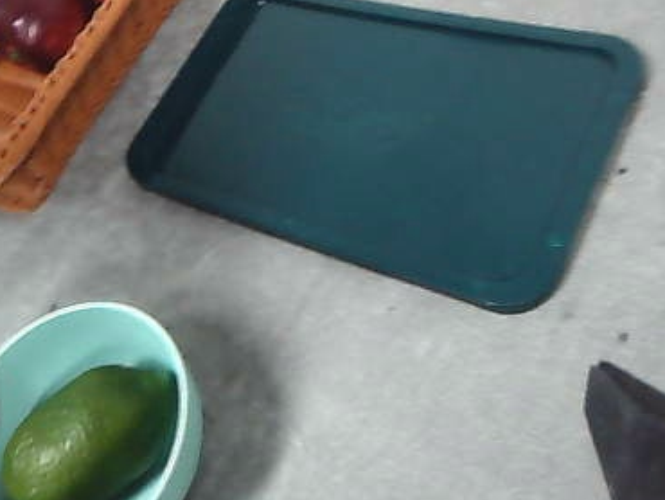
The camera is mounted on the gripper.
Hey, which is nearer the camera, the bowl @ [63, 339] or pixel [6, 303]? bowl @ [63, 339]
Tell me the distance from the camera to pixel [205, 164]. (Unit: mm) Number only. 473
Compute the norm of the vector from the bowl @ [63, 339] to pixel [160, 346]. (Unit: mm) Number only. 54
Give me the direct distance from pixel [6, 303] to pixel [205, 164]. (Unit: mm) Number only. 142
Guess how far pixel [232, 40] is from the lens. (Unit: mm) Number only. 517
Can you tell how far pixel [160, 346] is from the camera in mm? Number only. 371
What's the camera depth reading for pixel [629, 416] in mm? Number only. 111
